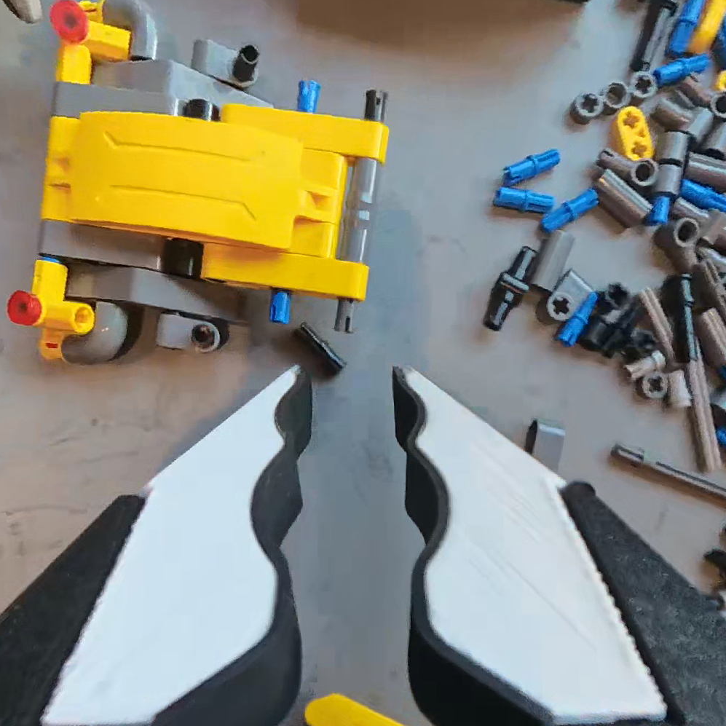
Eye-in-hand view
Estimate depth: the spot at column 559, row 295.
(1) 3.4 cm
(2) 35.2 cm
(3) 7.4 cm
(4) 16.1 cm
4
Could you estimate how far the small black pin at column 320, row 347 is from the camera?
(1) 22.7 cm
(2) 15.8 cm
2
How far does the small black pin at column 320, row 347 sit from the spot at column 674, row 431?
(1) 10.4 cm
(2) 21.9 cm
1
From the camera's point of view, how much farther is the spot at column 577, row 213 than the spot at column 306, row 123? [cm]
2.3 cm.
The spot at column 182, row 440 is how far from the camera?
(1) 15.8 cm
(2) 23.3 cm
1
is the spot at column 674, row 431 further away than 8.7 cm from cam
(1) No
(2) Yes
2
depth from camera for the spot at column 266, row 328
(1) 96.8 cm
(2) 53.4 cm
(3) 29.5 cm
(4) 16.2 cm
4
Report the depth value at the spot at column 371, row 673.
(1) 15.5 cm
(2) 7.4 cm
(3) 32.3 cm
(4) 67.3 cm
1
